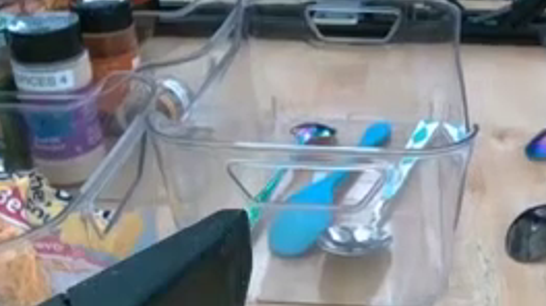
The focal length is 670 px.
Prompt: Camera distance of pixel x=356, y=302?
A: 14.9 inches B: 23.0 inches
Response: A: 14.9 inches

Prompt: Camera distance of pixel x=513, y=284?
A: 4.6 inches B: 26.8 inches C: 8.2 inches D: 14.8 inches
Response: D: 14.8 inches

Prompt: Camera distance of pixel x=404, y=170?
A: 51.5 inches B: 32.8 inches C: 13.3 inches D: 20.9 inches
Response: C: 13.3 inches

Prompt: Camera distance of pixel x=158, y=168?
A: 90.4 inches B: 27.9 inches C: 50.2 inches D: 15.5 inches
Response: D: 15.5 inches

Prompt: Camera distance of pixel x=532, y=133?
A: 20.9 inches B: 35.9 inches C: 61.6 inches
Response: A: 20.9 inches

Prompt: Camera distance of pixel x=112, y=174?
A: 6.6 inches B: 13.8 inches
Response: B: 13.8 inches

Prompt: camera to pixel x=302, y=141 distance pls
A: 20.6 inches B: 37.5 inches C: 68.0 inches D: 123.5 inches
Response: A: 20.6 inches

